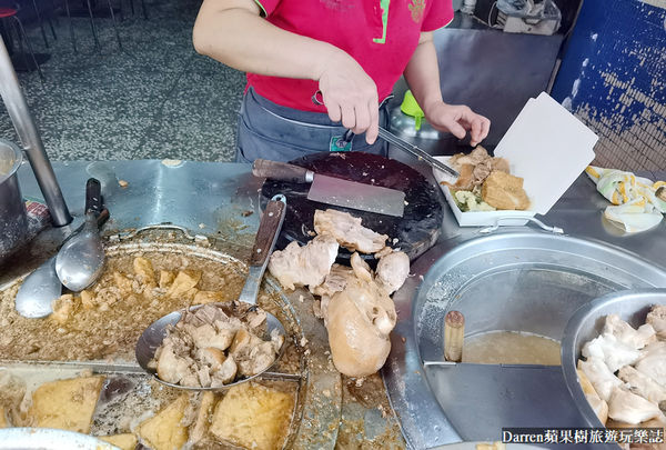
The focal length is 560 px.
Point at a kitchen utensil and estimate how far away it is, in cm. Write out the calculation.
Location: (231, 308)
Opposite edges: (155, 377), (284, 197)
Size in pixels = √((284 − 155)² + (377 − 197)²) = 221 px
Real size ≈ 34.5 cm
Depth = focal length × real size / size in pixels = 560 × 34.5 / 221 = 87.4 cm
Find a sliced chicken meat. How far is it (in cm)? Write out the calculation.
Location: (349, 231)
Opposite edges: (314, 215), (383, 247)
Size in pixels = √((383 − 314)² + (247 − 215)²) = 76 px
Real size ≈ 12.6 cm
Depth = focal length × real size / size in pixels = 560 × 12.6 / 76 = 92.8 cm
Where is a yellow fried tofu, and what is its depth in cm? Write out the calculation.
Location: (66, 403)
Opposite edges: (28, 416), (101, 388)
Size in pixels = √((101 − 28)² + (416 − 388)²) = 78 px
Real size ≈ 10.2 cm
Depth = focal length × real size / size in pixels = 560 × 10.2 / 78 = 73.2 cm
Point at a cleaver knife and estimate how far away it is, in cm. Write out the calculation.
Location: (335, 189)
Opposite edges: (252, 165), (404, 208)
Size in pixels = √((404 − 252)² + (208 − 165)²) = 158 px
Real size ≈ 29.1 cm
Depth = focal length × real size / size in pixels = 560 × 29.1 / 158 = 103.1 cm
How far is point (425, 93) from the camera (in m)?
1.355
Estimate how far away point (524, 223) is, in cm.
109.2
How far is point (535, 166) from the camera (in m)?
1.135
